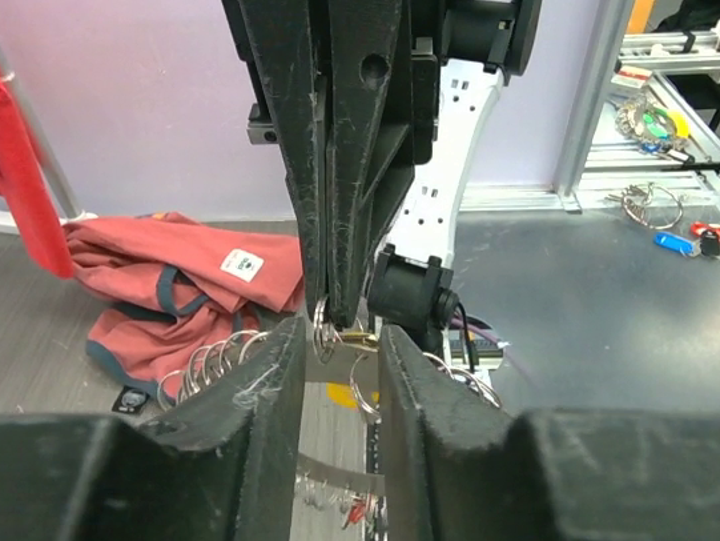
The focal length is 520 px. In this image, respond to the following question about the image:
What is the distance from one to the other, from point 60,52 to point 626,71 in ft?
3.302

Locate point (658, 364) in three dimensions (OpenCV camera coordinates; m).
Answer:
(0.334, 0.105, 0.587)

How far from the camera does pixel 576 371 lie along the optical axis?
0.585 metres

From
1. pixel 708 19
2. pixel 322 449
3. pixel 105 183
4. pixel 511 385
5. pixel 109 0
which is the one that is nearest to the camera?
pixel 322 449

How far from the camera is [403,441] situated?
81 mm

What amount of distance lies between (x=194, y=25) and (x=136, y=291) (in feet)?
1.127

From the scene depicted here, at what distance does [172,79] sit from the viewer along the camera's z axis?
70.3 centimetres

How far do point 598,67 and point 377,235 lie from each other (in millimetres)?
616

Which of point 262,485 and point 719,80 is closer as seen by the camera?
point 262,485

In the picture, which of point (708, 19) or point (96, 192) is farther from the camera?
point (708, 19)

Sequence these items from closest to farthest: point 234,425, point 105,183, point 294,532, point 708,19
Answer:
point 234,425 → point 294,532 → point 105,183 → point 708,19

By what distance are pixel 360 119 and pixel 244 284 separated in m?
0.489

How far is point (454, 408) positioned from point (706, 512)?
0.179 ft

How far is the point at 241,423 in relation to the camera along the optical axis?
0.251ft

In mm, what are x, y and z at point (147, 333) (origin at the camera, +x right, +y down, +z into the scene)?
(-256, 76, 618)

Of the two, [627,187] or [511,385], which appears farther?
[627,187]

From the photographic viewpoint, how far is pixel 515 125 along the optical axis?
29.69 inches

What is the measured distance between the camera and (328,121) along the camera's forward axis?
0.162m

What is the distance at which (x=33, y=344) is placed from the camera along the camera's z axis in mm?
641

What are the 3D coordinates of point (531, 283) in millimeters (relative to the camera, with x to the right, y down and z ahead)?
(223, 17, 682)

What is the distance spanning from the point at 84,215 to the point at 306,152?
2.368 feet

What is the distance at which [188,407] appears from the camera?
85mm

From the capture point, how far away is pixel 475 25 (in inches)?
18.69
